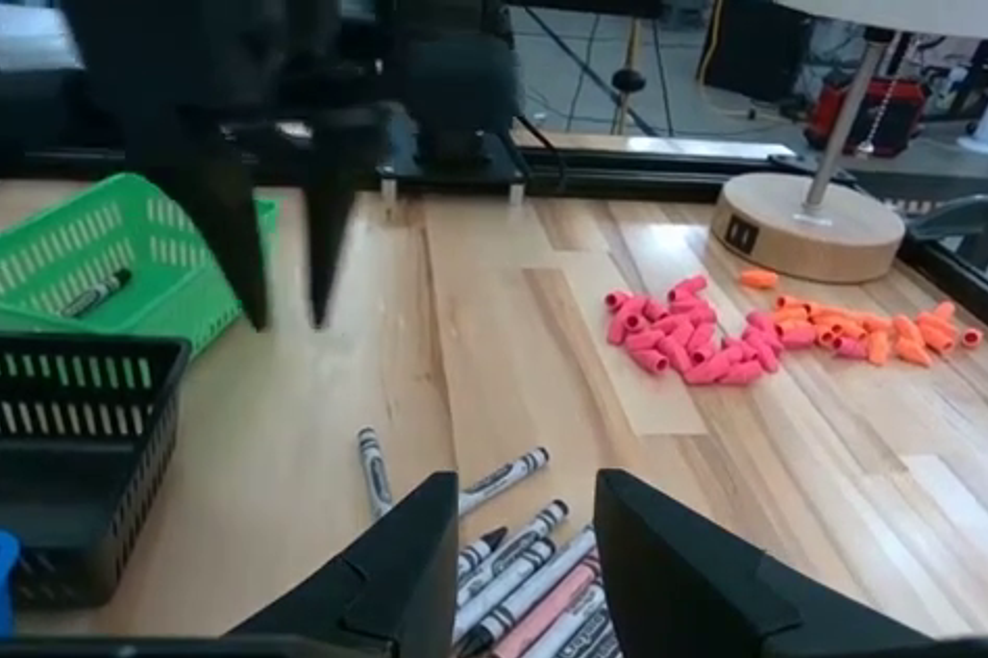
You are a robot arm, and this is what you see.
(1) If you subtract the horizontal image position of the grey crayon at [372, 448] from that of the grey-white crayon at [528, 465], measured from the left edge, is the result positive?
Solution: yes
(2) If the grey-white crayon at [528, 465] were pushed sideways until it fit snugly against the grey crayon at [372, 448], which way would it travel in the photo, right or left?
Solution: left
